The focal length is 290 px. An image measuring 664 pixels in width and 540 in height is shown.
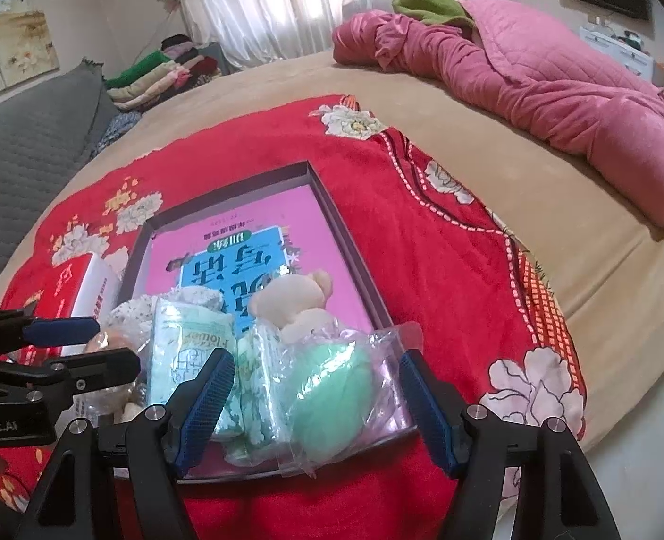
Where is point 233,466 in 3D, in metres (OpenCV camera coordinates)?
(-0.060, 0.123, 0.145)

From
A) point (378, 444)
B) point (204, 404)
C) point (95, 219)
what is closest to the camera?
point (204, 404)

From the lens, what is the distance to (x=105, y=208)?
1.531 feet

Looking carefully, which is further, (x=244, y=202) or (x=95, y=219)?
(x=95, y=219)

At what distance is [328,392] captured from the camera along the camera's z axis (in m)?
0.118

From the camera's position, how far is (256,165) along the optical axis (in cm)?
41.2

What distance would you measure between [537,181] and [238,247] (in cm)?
37.6

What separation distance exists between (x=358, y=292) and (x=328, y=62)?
4.049ft

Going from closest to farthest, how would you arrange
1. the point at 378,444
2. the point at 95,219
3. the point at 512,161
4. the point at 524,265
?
the point at 378,444
the point at 524,265
the point at 512,161
the point at 95,219

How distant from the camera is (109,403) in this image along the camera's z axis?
125mm

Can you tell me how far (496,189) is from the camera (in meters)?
0.297

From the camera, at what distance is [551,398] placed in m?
0.140

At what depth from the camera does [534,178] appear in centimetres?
30.3

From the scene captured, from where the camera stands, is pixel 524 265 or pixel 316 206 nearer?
pixel 524 265

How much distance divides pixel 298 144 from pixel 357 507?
431 millimetres

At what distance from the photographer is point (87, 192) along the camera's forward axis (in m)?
0.538

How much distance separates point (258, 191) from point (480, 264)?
10.20 inches

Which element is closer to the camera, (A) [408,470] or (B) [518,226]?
(A) [408,470]

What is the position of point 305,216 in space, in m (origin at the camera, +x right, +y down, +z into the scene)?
(-0.028, -0.056, 0.303)

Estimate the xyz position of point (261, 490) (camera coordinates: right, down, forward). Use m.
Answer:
(-0.042, 0.135, 0.137)

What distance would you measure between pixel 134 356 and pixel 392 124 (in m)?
0.502

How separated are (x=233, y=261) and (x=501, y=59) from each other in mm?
652

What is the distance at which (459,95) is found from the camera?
20.65 inches
